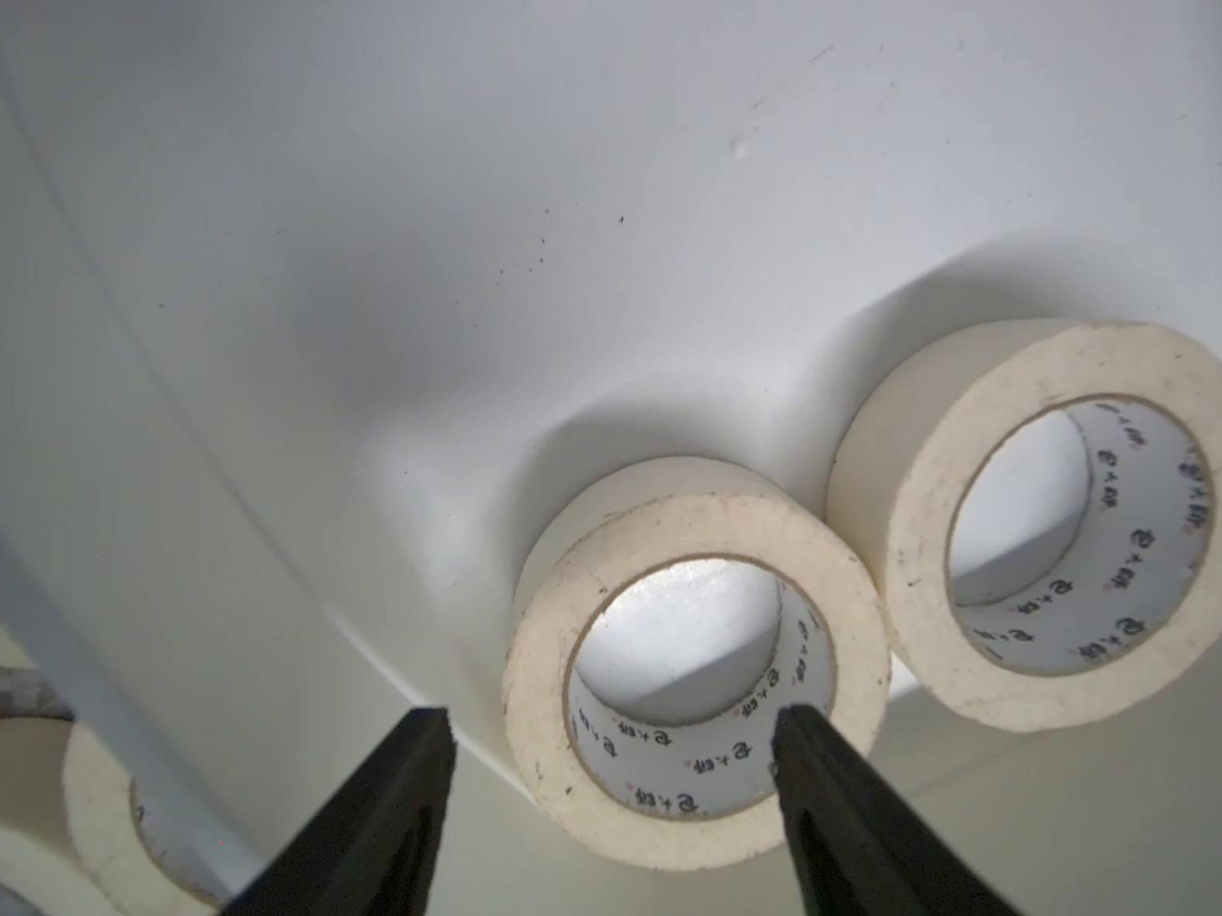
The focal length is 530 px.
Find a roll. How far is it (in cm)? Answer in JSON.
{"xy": [653, 793], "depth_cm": 16.6}
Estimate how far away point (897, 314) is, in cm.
16.9
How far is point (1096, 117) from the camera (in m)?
0.16
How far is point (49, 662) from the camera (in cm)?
8.4
